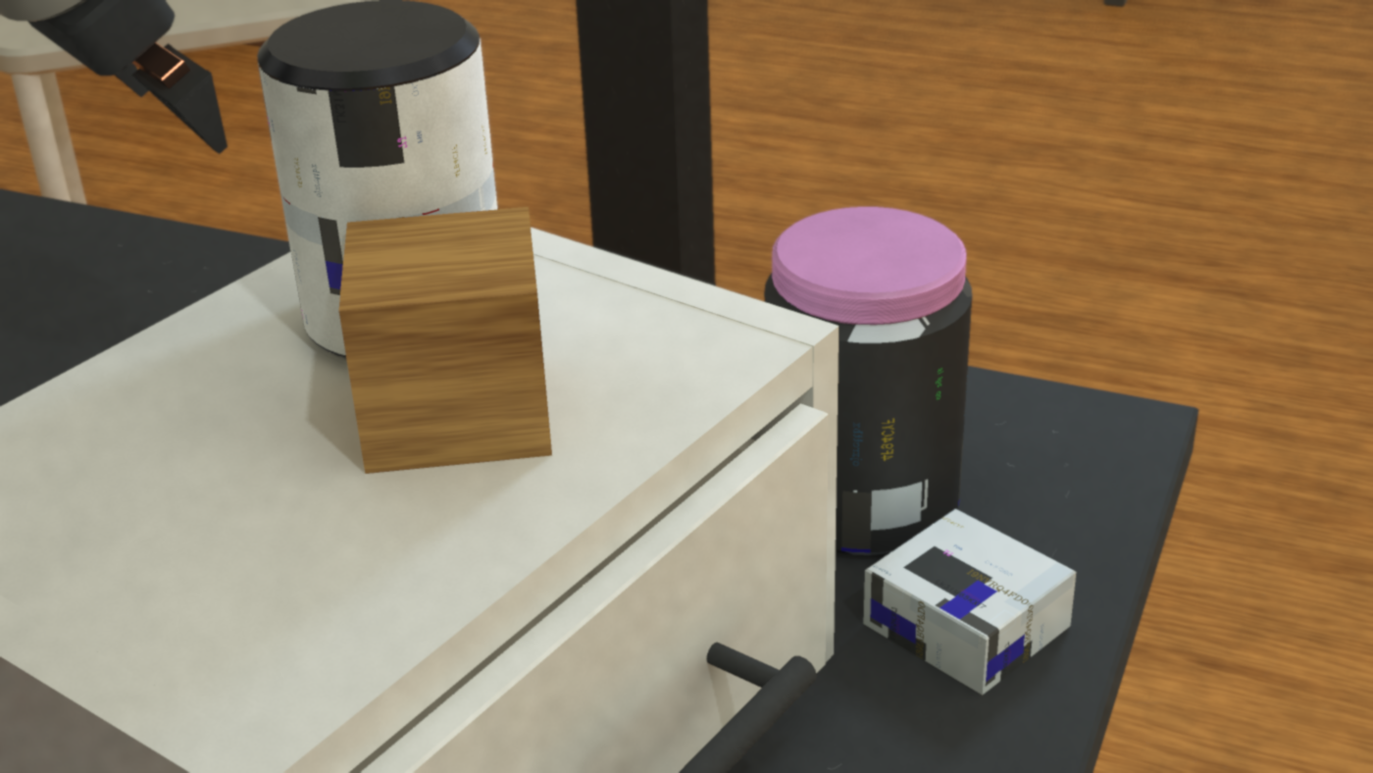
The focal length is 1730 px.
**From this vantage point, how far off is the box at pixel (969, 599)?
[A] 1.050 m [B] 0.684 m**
[B] 0.684 m

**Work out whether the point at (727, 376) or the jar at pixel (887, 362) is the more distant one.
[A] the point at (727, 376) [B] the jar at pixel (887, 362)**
[B] the jar at pixel (887, 362)

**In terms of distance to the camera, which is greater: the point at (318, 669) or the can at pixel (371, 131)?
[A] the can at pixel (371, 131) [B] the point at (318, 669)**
[A] the can at pixel (371, 131)

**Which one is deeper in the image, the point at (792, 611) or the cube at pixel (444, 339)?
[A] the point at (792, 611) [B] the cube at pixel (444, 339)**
[A] the point at (792, 611)

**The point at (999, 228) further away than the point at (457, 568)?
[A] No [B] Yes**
[B] Yes

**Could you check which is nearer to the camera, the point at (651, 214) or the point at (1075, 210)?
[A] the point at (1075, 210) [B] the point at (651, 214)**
[B] the point at (651, 214)

